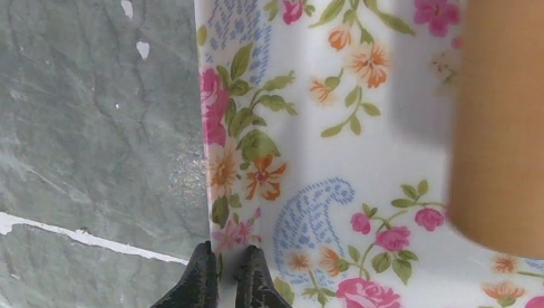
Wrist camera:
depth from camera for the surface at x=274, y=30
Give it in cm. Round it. The surface at x=274, y=30 sits about 12 centimeters away.
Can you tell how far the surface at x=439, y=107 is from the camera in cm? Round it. Close to 12 centimeters.
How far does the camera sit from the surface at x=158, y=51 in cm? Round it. Estimated at 13 centimeters.
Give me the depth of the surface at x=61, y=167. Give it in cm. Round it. Somewhere near 15 centimeters.
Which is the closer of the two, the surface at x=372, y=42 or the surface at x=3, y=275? The surface at x=372, y=42.
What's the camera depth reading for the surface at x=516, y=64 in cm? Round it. It's 8 centimeters away.
